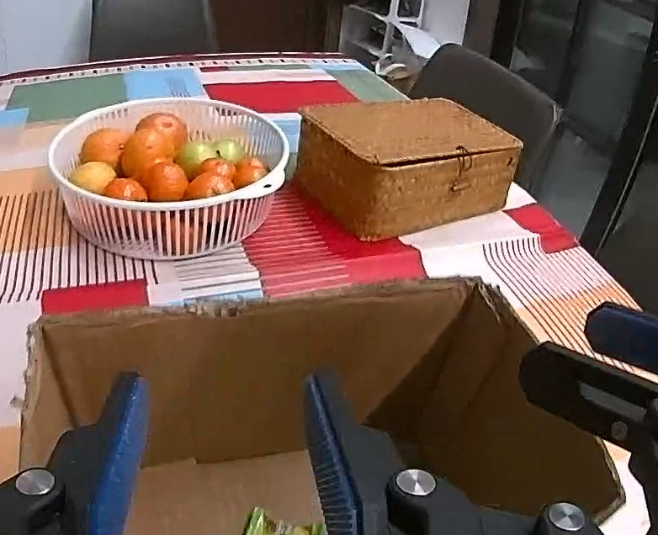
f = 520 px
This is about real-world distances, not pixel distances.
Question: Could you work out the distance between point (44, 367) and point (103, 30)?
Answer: 1466 millimetres

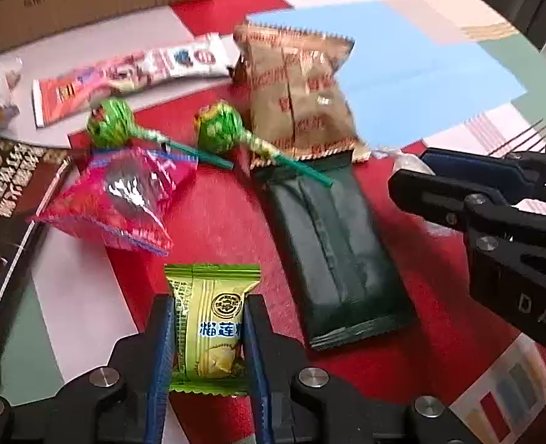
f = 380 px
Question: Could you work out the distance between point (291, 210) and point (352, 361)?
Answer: 72 millimetres

